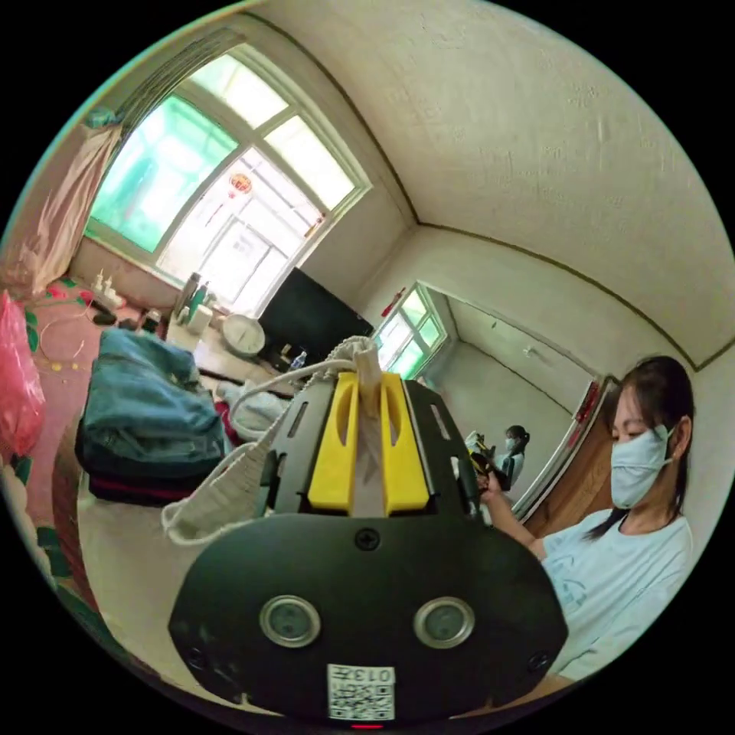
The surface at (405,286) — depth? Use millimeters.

1819 millimeters.

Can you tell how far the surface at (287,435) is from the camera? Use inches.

3.2 inches.

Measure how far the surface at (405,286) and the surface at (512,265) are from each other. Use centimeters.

94.5 centimeters.

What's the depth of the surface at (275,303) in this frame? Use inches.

55.2 inches.

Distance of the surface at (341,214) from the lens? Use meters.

1.443 meters.

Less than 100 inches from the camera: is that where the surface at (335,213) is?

Yes.

